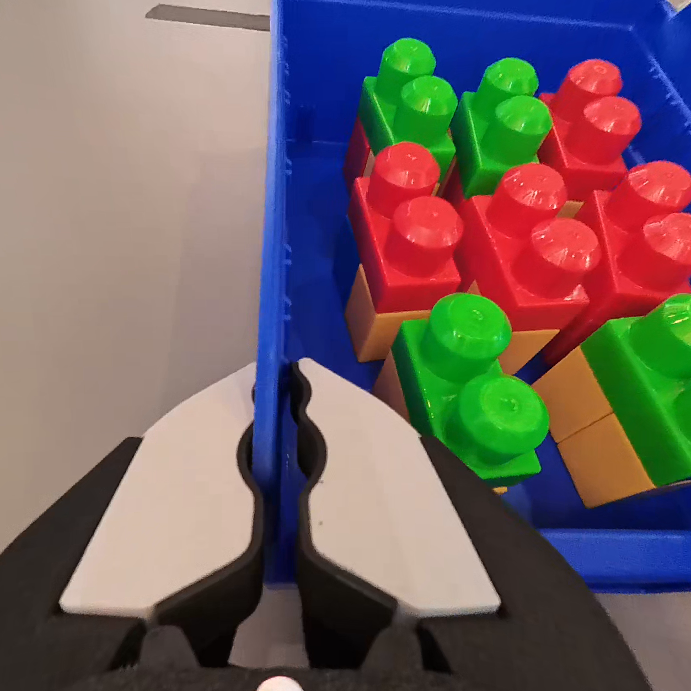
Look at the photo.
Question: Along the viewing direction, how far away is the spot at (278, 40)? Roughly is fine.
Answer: about 18 cm

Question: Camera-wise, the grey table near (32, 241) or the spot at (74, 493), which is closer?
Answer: the spot at (74, 493)

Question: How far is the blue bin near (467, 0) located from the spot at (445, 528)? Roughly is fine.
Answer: about 30 cm

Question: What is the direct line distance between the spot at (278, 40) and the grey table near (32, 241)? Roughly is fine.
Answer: about 17 cm

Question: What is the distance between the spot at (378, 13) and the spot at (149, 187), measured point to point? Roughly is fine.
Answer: about 16 cm

